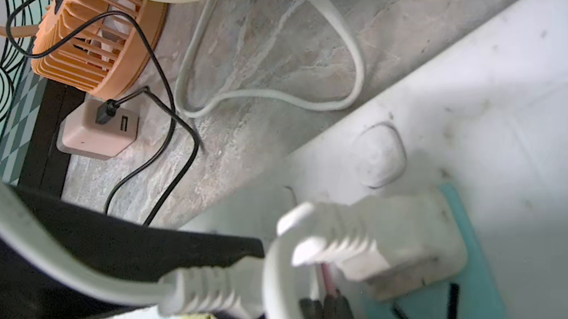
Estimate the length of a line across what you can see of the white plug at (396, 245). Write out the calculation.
True span ≈ 4.2 cm
Edge pixels: (293, 257), (462, 238)
Apparent span = √((462 − 293)² + (257 − 238)²) = 170 px
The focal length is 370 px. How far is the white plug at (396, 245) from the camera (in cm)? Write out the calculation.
Distance = focal length × true span ÷ apparent span = 370 × 4.2 ÷ 170 = 9.1 cm
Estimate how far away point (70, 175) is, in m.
0.400
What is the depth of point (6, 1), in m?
0.572
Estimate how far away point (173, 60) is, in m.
0.309
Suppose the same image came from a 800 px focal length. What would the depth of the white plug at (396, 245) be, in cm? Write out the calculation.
Distance = focal length × true span ÷ apparent span = 800 × 4.2 ÷ 170 = 19.8 cm
